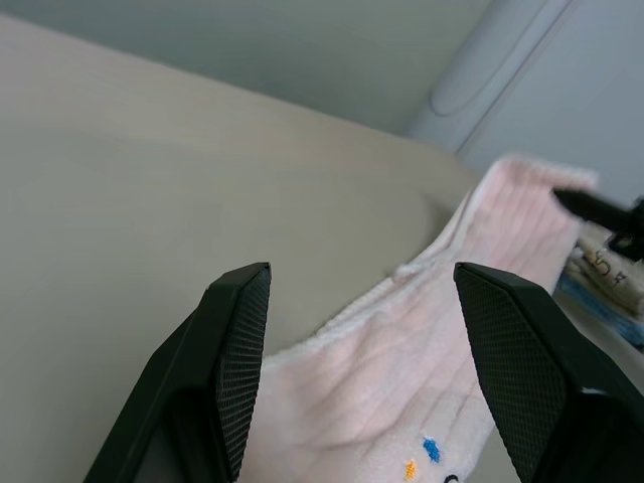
the surface at [431, 265] ↔ the surface at [308, 424] distance: 20.1 cm.
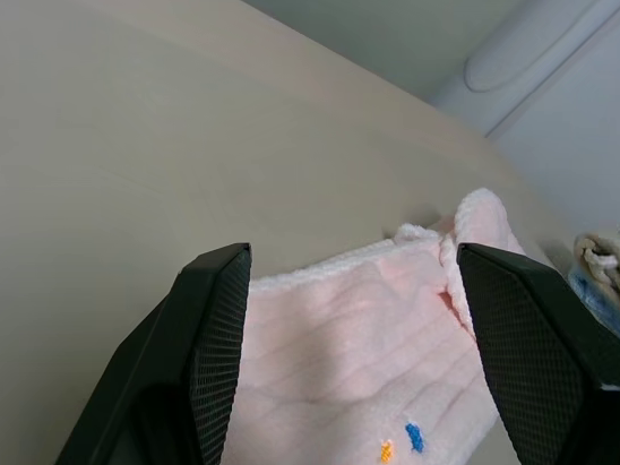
the surface at [539, 266] ↔ the surface at [300, 231] distance: 17.6 cm.
